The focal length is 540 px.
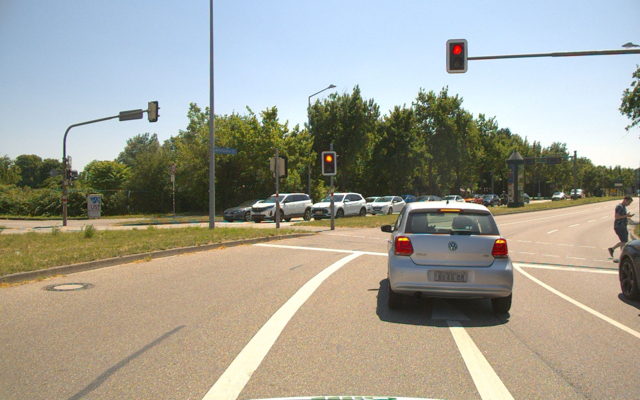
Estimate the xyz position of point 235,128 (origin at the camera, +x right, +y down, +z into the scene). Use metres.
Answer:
(-7.31, -5.29, 43.78)

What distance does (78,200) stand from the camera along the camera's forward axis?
127 ft

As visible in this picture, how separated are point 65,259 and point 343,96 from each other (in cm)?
3848

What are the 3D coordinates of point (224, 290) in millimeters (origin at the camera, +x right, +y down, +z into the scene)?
(-1655, 1458, 8816)

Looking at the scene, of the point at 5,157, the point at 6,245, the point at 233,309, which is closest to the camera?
the point at 233,309

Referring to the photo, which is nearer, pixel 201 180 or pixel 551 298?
pixel 551 298

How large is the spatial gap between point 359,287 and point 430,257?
2.50 m

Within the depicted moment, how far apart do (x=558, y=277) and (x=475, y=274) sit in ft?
15.3

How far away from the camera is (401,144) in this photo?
56.7 meters

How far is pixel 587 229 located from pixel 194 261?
68.6 ft

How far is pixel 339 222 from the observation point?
2760 cm

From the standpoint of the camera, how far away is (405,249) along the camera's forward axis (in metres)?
7.28

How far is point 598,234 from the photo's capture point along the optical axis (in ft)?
74.2

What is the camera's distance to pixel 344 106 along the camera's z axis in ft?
157

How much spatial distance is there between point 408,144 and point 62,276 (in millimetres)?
49318

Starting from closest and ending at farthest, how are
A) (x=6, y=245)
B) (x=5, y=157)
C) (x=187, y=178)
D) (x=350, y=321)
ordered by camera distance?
(x=350, y=321) < (x=6, y=245) < (x=187, y=178) < (x=5, y=157)

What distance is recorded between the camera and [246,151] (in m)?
41.0

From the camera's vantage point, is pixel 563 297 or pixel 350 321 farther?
pixel 563 297

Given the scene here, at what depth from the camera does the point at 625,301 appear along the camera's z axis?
322 inches

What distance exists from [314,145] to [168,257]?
3634 cm

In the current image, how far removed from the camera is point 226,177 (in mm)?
45754

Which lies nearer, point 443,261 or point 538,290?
point 443,261

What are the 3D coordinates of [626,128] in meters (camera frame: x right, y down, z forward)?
(21.13, -4.54, 37.77)
